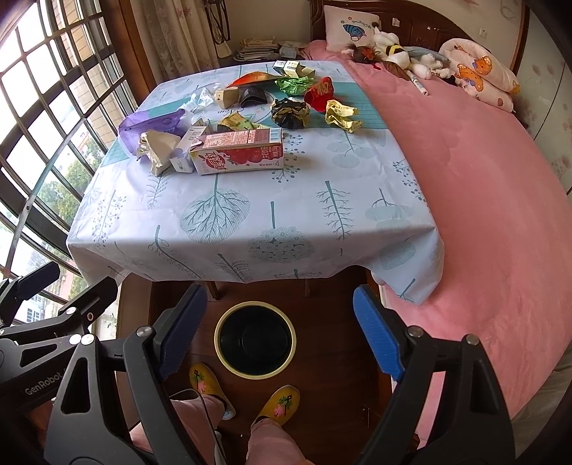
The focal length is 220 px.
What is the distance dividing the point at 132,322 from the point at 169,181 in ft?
2.042

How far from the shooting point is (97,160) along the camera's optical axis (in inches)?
23.79

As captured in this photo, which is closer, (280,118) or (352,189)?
(352,189)

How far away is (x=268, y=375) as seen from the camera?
0.506m

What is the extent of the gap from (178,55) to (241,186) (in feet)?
3.364

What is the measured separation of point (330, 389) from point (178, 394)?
62.4 cm

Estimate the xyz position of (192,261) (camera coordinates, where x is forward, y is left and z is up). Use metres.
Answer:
(0.312, 0.133, -0.056)

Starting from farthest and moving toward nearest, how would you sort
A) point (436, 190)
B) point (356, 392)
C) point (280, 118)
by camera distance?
1. point (356, 392)
2. point (436, 190)
3. point (280, 118)

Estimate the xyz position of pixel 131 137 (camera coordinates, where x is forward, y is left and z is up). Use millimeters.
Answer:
(311, 272, 159)

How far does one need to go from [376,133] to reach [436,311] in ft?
1.198

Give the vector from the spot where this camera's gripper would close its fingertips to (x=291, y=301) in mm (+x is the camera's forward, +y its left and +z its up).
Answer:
(715, -44, -273)

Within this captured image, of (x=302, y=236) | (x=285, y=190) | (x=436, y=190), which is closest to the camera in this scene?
(x=302, y=236)

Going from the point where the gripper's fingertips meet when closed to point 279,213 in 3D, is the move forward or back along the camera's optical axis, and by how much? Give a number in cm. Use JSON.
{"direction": "forward", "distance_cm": 15.3}

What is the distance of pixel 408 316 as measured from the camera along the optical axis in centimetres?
36.7

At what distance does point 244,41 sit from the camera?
105.4cm

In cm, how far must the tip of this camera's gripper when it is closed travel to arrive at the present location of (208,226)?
17.8

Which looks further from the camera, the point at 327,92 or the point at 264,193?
the point at 327,92

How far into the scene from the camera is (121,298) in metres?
0.576

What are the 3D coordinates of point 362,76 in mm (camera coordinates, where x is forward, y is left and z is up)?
(784, -372, 668)

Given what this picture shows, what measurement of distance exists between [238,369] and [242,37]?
1760mm

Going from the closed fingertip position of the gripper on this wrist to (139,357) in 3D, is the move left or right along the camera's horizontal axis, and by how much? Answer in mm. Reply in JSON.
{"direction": "left", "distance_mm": 51}

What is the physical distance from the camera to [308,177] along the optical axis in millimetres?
311

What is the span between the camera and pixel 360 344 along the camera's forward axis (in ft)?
2.411

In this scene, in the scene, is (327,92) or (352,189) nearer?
(352,189)

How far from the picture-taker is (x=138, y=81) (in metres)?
0.706

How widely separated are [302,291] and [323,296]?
86 millimetres

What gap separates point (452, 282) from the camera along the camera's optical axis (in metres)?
0.340
